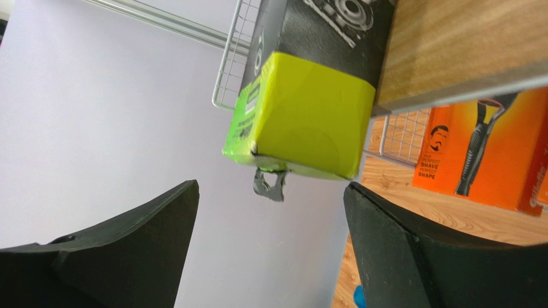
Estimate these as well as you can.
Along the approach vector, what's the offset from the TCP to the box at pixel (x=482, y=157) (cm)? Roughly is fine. 6
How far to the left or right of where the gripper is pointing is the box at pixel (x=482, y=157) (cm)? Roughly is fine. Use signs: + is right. 17
